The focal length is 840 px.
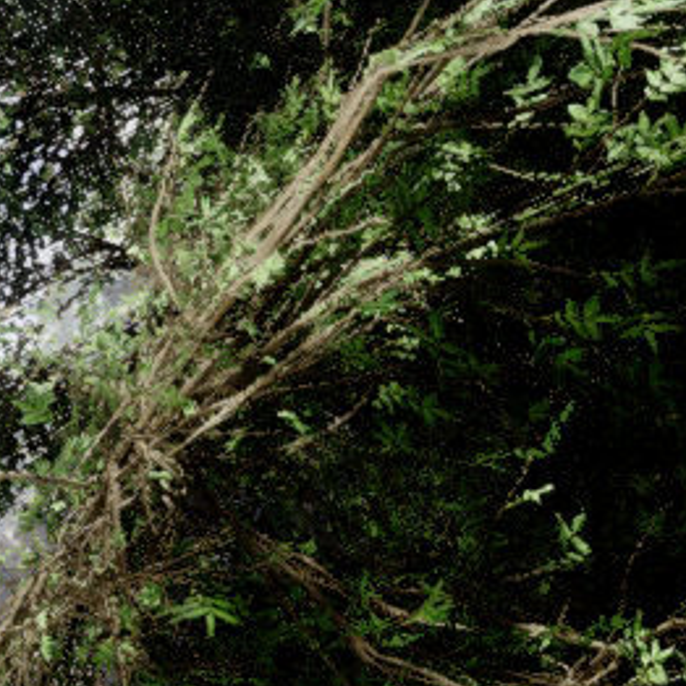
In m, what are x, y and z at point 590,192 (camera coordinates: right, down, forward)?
(1.49, -0.95, 5.62)

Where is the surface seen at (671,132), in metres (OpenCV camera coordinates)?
(0.48, -0.32, 1.37)

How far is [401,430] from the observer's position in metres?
1.55

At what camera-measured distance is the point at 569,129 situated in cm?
142

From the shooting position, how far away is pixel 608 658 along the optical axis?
2.67 m

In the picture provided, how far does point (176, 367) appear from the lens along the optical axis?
1422 millimetres

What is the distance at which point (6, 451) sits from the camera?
596 centimetres

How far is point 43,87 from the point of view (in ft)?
15.3

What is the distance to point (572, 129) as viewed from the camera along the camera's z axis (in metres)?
1.42

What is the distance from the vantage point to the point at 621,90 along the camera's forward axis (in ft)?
15.7

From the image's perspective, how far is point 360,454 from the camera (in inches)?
302
